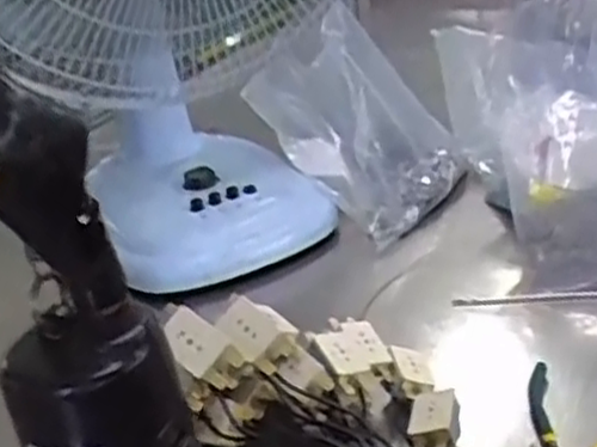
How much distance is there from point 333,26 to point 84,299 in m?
0.698

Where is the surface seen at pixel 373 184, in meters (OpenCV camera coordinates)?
(0.071, -0.037, 0.824)

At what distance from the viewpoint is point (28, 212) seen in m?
0.171

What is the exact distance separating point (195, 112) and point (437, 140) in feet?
0.893

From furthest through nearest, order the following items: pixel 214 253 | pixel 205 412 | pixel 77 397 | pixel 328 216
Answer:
pixel 328 216 > pixel 214 253 > pixel 205 412 > pixel 77 397

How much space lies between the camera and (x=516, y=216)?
777 millimetres

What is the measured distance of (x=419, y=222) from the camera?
2.764 ft

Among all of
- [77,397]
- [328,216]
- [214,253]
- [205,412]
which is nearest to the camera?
[77,397]

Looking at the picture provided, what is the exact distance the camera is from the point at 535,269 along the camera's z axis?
0.714 m

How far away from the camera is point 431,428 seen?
1.714ft

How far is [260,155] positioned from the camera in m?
0.903

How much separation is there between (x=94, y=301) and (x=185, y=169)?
26.49 inches

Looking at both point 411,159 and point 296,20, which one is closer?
point 296,20

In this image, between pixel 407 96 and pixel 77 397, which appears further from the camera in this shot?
pixel 407 96

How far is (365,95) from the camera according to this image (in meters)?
0.855

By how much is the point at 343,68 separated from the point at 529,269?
27.3 centimetres

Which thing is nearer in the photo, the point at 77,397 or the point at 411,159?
the point at 77,397

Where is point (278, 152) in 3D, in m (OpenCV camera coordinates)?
(-0.020, -0.074, 0.904)

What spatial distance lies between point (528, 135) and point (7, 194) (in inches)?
26.76

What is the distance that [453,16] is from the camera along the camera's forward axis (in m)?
1.599

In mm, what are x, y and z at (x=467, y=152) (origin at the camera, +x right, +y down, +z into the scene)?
(181, -76, 923)

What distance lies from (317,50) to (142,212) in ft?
0.749

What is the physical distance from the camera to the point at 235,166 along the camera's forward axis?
88.1 cm
